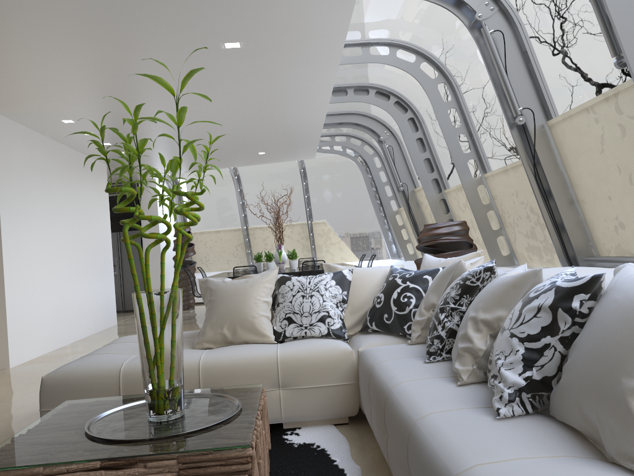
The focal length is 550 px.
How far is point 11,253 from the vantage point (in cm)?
638

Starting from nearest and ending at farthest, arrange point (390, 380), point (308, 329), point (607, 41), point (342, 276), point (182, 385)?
1. point (182, 385)
2. point (390, 380)
3. point (607, 41)
4. point (308, 329)
5. point (342, 276)

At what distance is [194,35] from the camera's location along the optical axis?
4.53 meters

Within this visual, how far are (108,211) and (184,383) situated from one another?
7506 mm

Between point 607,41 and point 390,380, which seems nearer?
point 390,380

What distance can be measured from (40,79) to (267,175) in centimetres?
736

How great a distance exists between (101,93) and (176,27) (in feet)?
6.36

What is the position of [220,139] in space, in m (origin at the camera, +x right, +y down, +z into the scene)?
(-1.51, -1.54, 8.56)

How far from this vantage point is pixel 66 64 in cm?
495

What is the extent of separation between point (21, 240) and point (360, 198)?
7.34 meters

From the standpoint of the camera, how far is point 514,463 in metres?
1.39

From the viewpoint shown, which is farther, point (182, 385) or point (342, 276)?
point (342, 276)

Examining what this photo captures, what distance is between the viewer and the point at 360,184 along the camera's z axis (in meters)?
12.2

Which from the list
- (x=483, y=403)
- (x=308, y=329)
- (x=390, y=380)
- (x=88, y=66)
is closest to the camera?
(x=483, y=403)

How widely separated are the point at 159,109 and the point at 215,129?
4.44 feet

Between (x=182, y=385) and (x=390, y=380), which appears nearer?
(x=182, y=385)

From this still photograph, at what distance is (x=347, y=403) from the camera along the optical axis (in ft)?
10.6

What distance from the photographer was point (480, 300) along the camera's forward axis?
2281 mm

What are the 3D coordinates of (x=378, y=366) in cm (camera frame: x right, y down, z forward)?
(31, 64, 273)

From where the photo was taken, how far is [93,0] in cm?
381

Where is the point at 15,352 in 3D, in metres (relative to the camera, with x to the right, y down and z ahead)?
(-3.46, 1.31, 6.31)

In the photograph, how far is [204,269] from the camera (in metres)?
13.4

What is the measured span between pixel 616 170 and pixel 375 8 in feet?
8.66
